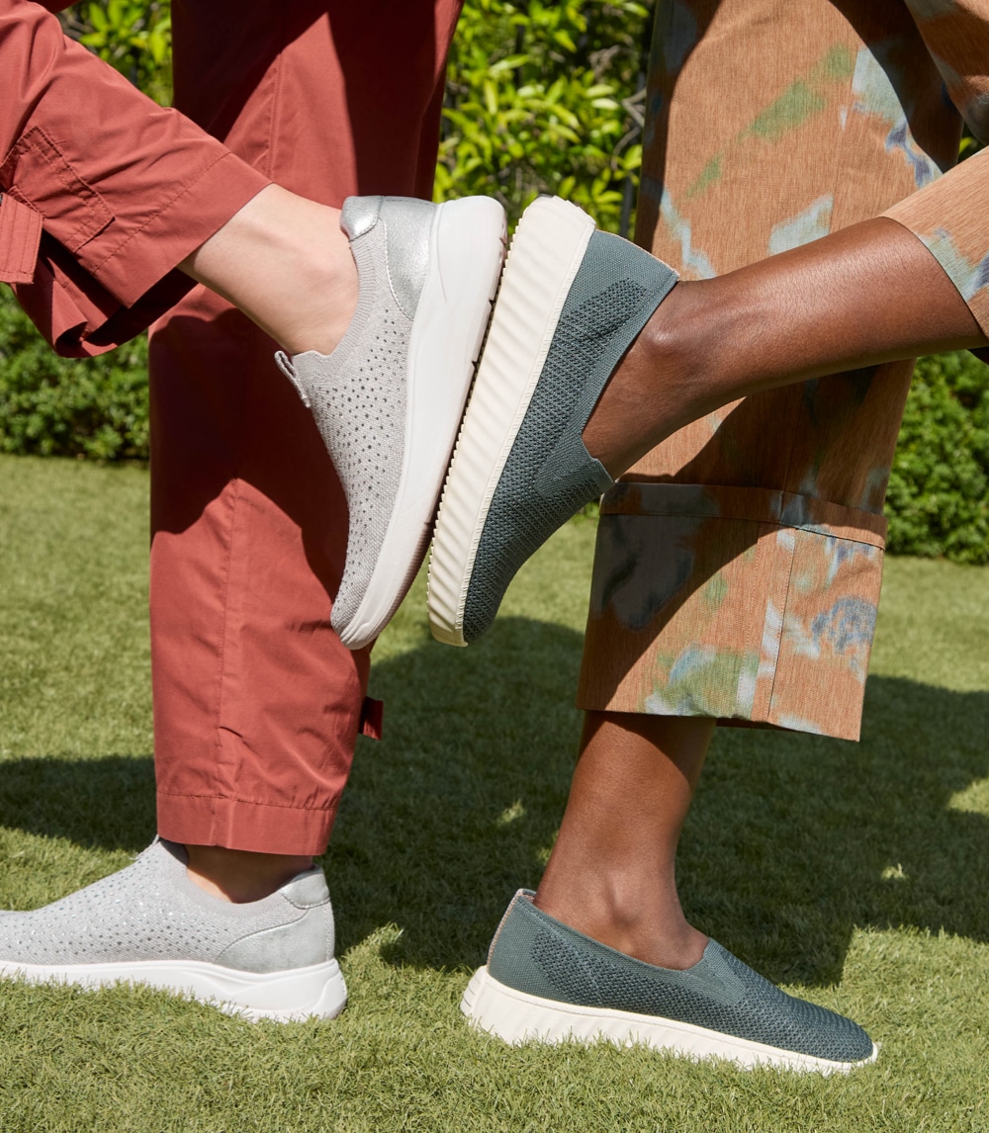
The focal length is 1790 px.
<question>If you measured straight from the silver knit slip-on sneaker near x=402, y=385 to pixel x=308, y=673 with a ruler, what would you get? I need it in m.</question>
<answer>0.223</answer>
<question>depth from camera for the silver knit slip-on sneaker near x=402, y=385
I need it in m.</question>
<answer>1.049</answer>
<question>Find the depth of the teal knit slip-on sneaker near x=534, y=404. I need it in m.</question>
<answer>1.019</answer>
<question>depth from camera for pixel x=496, y=547
I need it in m.</question>
<answer>1.036</answer>
<question>How far is pixel x=695, y=128 from where the picture was taken? I need it in m.</question>
<answer>1.130</answer>
<question>What's the distance from my viewpoint to pixel x=864, y=530? I need it in m.</question>
<answer>1.137</answer>
